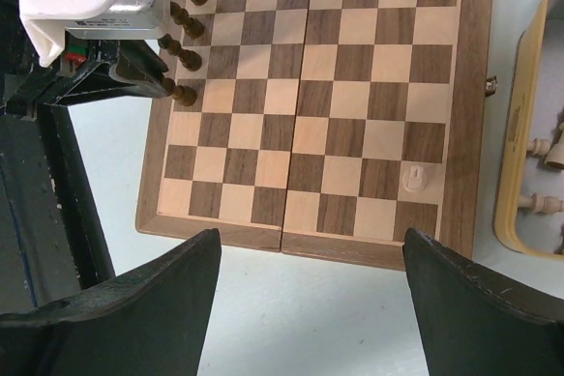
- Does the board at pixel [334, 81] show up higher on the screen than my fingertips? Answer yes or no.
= Yes
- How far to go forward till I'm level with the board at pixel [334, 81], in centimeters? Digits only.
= 18.0
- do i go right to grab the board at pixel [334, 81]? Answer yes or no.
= Yes
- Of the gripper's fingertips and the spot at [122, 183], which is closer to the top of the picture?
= The spot at [122, 183]
